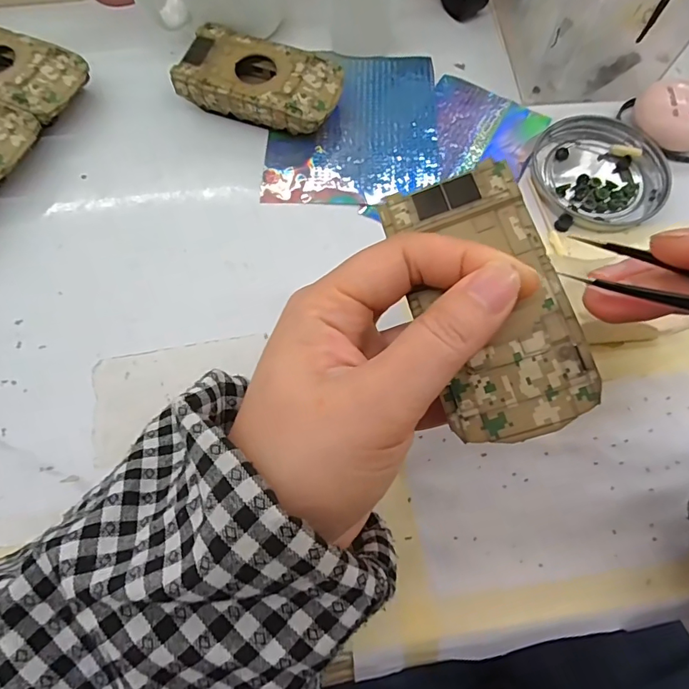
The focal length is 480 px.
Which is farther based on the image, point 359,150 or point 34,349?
point 359,150

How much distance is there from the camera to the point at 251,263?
0.892 ft

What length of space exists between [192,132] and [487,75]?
0.198m

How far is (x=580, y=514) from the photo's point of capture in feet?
0.743

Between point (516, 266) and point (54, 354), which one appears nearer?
point (516, 266)

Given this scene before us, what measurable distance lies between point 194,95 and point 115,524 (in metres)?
0.254

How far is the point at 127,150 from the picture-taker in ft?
0.982

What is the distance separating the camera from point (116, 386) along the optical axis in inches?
9.63

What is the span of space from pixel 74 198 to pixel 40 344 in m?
0.093

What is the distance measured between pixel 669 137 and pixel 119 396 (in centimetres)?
34.7

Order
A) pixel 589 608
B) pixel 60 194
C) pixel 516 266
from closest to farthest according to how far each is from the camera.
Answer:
pixel 516 266 < pixel 589 608 < pixel 60 194

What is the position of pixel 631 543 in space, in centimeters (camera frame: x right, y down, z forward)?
(13.1, 9.1, 22.1)

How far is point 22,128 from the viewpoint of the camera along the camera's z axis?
0.276 meters

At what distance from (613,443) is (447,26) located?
0.982 feet

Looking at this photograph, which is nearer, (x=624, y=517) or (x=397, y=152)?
(x=624, y=517)

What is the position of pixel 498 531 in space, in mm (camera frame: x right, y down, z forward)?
(71, 86, 222)

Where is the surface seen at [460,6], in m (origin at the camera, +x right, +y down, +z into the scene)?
(0.081, -0.236, 0.337)

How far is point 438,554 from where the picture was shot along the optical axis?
0.711 feet

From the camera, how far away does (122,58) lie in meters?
0.315

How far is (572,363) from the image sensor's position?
156 mm

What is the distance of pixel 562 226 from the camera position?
0.279 m

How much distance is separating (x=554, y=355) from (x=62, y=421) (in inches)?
8.90

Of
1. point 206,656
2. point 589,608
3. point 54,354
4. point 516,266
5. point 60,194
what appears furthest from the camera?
point 60,194
